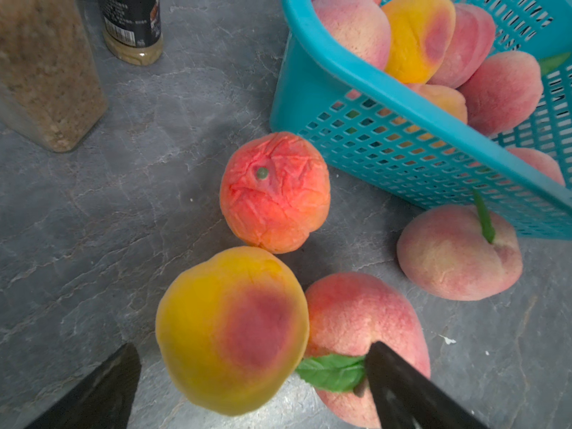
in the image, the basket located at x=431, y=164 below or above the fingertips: above
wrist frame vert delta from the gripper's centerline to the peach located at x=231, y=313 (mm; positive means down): -10
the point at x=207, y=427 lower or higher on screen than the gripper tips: lower
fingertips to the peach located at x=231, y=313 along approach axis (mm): 9
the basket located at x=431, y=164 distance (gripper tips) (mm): 164
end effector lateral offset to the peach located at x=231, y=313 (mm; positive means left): +8
